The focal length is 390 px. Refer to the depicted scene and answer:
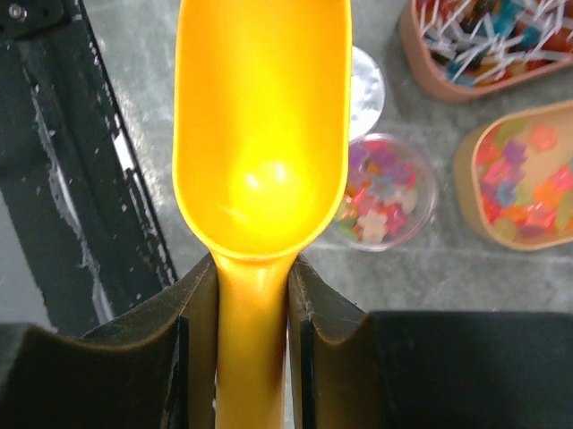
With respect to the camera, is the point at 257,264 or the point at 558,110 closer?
the point at 257,264

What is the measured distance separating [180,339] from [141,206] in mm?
274

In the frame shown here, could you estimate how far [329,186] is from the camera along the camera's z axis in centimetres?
13.3

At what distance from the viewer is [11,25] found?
0.313 meters

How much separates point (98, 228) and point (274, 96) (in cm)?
24.7

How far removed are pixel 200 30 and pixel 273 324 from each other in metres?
0.104

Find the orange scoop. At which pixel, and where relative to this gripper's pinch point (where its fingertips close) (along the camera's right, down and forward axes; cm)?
(260, 134), offset (0.1, -4.9, 0.1)

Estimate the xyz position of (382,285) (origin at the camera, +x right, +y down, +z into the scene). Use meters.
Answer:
(0.083, 0.061, 0.339)

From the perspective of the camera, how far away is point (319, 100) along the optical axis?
14.0cm

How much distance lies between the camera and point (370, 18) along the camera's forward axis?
32.7cm

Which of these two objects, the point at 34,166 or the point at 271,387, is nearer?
the point at 271,387

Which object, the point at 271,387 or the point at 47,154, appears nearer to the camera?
the point at 271,387

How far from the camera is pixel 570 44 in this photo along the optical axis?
0.305 meters

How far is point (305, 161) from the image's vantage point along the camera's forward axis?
145 millimetres

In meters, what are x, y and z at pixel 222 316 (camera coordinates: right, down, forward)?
(-0.021, 0.033, 0.124)

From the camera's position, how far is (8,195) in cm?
32.4

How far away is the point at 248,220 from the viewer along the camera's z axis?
0.144 meters

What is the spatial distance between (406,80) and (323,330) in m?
0.305
